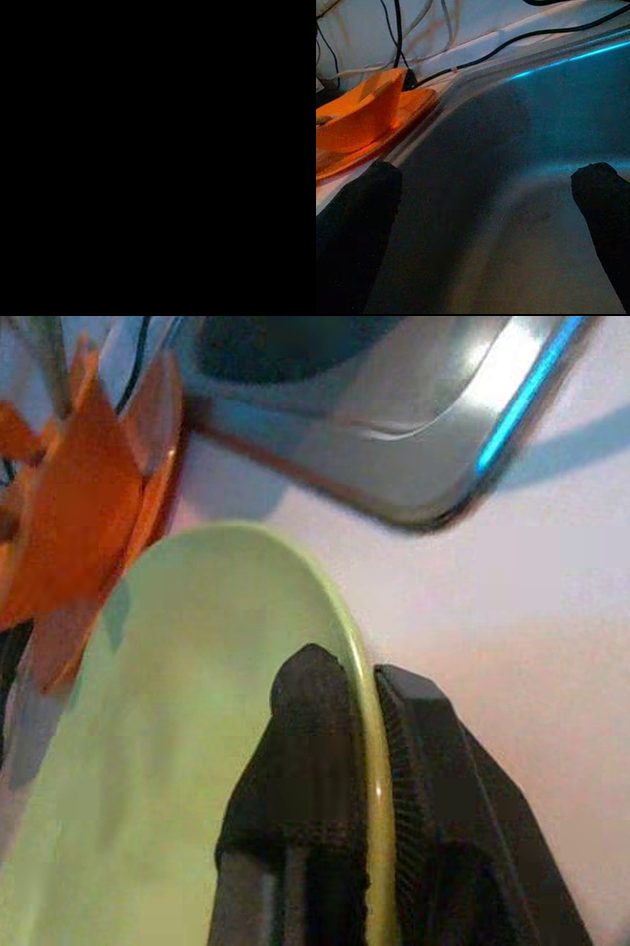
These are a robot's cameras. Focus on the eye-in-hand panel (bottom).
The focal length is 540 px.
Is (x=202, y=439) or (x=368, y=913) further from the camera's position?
(x=202, y=439)

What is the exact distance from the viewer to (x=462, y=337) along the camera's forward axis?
0.145 m

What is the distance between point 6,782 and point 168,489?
0.805 ft

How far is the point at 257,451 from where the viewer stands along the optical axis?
0.222 meters

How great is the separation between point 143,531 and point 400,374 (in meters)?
0.170

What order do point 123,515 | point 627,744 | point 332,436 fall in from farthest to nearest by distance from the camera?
point 123,515
point 332,436
point 627,744

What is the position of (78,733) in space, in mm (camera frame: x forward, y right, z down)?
(232, -103, 45)

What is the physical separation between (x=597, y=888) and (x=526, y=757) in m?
0.023

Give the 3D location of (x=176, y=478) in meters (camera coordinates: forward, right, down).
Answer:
(0.289, -0.075, -0.083)

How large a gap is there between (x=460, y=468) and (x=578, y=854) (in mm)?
87

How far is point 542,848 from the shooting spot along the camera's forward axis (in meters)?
0.064

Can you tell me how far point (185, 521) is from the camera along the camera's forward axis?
0.258 metres

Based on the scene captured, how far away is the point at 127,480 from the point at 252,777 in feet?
0.880

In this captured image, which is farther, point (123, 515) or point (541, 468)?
point (123, 515)

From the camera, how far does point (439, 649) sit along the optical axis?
0.119 meters

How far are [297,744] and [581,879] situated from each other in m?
0.052

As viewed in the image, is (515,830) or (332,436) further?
(332,436)

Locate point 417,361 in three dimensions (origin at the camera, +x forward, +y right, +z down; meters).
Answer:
(0.158, 0.030, -0.080)

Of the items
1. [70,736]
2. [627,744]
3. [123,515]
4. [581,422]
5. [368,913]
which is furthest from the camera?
[123,515]

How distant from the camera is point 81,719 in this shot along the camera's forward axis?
23.3 centimetres

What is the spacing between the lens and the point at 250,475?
0.220 metres

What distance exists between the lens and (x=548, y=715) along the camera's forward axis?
3.80 inches

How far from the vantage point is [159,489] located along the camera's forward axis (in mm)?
273
